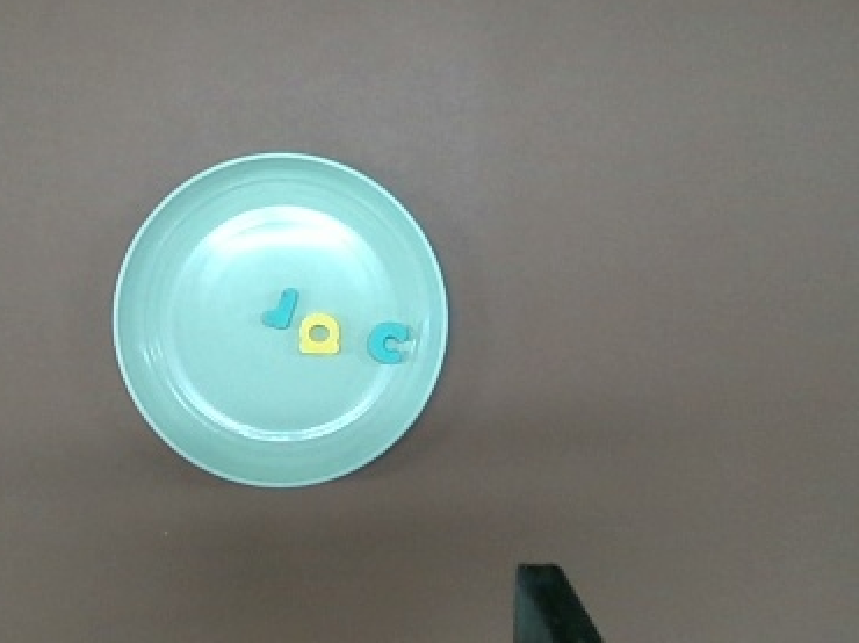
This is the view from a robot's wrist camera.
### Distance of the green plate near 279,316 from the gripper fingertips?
~38.2 centimetres

